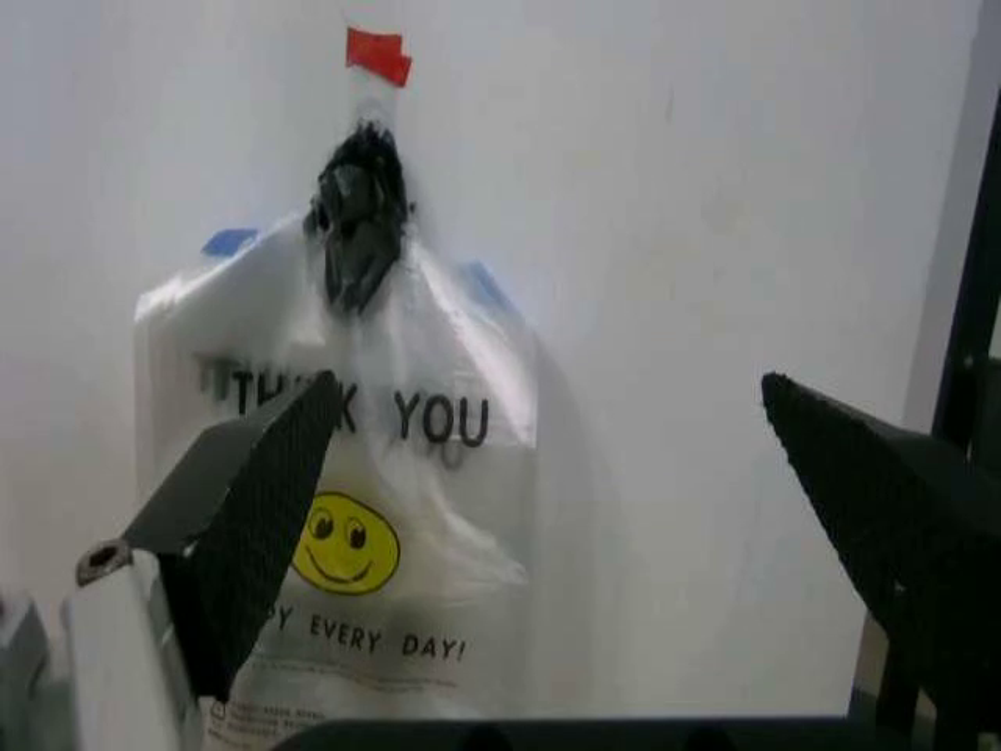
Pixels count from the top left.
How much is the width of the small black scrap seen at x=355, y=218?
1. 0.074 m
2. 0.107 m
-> 1
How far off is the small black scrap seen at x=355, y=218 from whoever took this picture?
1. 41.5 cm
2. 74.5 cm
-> 1
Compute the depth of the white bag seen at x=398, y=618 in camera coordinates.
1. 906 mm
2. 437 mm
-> 2
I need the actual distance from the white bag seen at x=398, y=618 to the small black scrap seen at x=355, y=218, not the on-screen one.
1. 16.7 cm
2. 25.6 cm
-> 2
